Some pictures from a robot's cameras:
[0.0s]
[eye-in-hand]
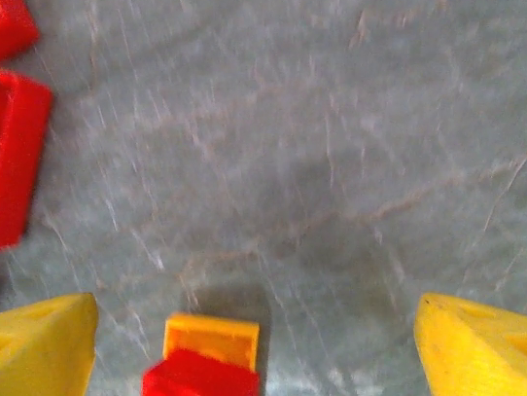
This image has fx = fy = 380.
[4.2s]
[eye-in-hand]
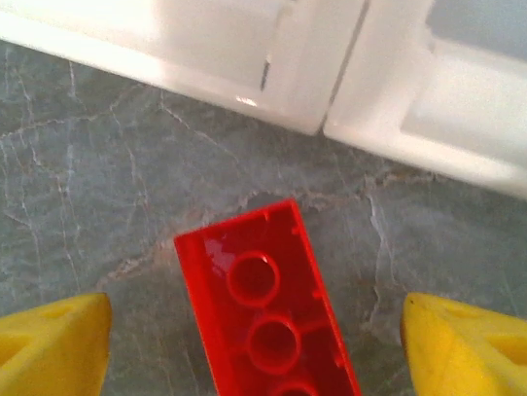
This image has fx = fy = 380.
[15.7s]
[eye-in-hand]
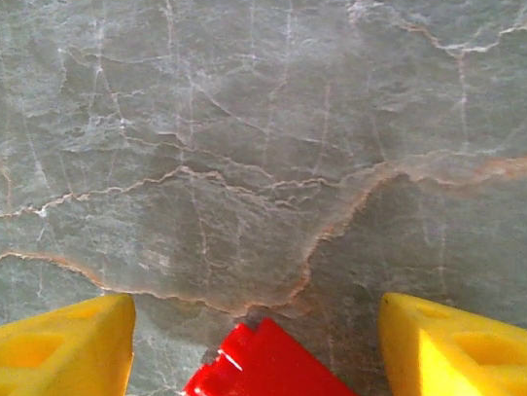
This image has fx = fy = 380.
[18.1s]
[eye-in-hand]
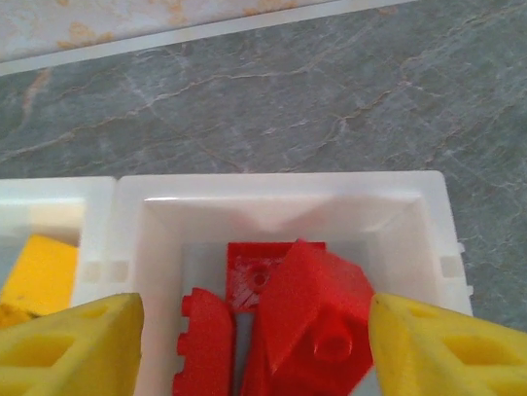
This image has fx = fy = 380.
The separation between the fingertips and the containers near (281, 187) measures 54 mm.
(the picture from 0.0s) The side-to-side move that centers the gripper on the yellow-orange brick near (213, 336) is 15 mm to the left.
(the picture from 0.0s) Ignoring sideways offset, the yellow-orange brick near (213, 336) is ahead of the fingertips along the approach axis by 23 mm.
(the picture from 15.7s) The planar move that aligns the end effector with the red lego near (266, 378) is 2 mm to the right and 10 mm down.
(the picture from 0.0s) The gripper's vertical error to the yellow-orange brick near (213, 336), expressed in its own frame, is 36 mm down.
